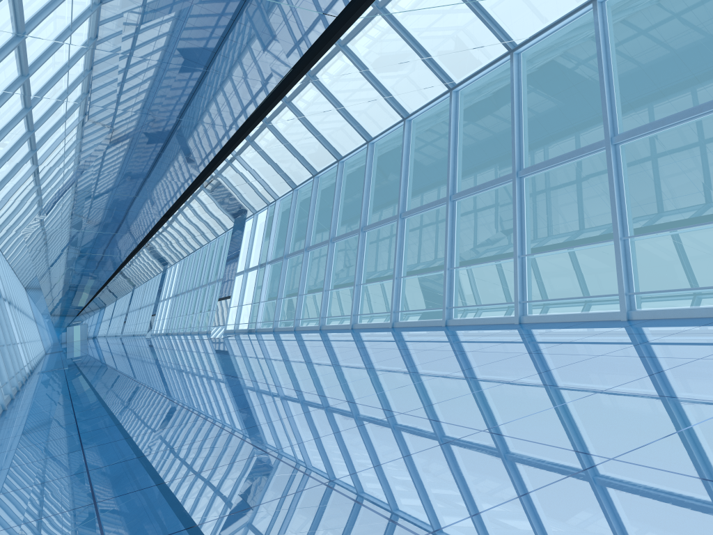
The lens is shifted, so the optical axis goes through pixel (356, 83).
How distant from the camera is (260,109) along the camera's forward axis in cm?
912

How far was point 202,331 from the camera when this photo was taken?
28007 millimetres

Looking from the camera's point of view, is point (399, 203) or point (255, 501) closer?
point (255, 501)

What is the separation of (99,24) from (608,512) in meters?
6.03

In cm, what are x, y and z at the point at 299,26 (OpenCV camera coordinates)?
(-62, -62, 633)

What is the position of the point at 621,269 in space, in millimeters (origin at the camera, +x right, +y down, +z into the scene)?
(3305, 2322, 7355)

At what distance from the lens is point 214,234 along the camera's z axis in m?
28.2

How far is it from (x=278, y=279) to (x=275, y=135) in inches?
1139

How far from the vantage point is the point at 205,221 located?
20.7 meters

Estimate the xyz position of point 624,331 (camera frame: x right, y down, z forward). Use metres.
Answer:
(2.87, 2.64, 6.29)

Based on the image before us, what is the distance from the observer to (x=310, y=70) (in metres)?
7.52

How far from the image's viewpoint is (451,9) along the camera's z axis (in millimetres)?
7072

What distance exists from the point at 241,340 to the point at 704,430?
15989mm

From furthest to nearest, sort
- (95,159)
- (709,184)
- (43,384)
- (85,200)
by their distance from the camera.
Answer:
(709,184)
(85,200)
(43,384)
(95,159)

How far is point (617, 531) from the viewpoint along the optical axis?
1.97 meters

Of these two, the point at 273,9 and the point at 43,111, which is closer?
the point at 273,9

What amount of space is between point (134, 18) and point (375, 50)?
2973 millimetres

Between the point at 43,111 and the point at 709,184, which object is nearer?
the point at 43,111

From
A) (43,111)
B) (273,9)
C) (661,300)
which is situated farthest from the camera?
(661,300)

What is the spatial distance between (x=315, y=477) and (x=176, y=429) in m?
2.57

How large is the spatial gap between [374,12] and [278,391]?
413 cm

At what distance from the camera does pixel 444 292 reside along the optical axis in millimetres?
10707

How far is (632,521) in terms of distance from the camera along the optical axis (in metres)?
2.02
